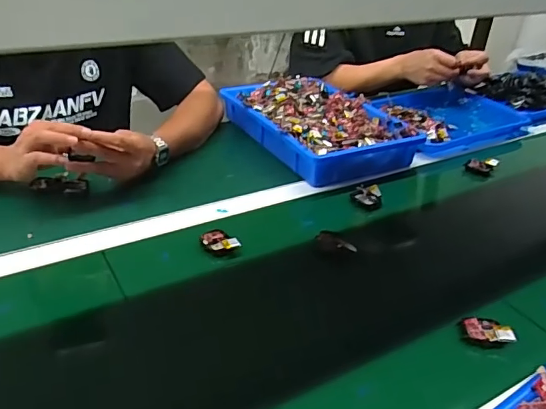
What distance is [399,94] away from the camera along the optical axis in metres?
1.22

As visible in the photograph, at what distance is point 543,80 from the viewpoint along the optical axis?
1208 millimetres

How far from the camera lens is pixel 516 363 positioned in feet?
1.72

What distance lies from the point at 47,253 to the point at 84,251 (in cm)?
4.4

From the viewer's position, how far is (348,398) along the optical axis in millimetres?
493

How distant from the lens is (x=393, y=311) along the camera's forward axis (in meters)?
1.30

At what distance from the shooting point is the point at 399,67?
1148 millimetres

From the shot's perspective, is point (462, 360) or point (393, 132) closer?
point (462, 360)

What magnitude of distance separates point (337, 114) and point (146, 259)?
19.78 inches

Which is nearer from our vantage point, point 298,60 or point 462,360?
point 462,360

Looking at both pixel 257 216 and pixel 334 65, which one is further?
pixel 334 65

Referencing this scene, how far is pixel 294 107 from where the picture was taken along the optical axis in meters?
0.96

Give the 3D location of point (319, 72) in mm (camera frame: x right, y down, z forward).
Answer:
(113, -325, 1209)

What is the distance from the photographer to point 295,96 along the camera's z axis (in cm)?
101.5

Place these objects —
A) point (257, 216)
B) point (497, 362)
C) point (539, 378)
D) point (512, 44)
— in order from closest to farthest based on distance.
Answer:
point (539, 378) → point (497, 362) → point (257, 216) → point (512, 44)

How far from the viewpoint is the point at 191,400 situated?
69.9cm

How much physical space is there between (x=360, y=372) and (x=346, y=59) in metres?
0.88

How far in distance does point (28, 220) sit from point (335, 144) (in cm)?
49.3

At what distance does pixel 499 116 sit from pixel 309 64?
45.4 cm

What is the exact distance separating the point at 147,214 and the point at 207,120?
0.25 meters

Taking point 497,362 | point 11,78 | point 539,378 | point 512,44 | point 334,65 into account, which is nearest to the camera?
point 539,378

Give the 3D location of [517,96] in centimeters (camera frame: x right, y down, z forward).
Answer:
(58.5, -25.9, 118.7)

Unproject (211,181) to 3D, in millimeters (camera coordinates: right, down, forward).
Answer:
(-102, -38, 810)
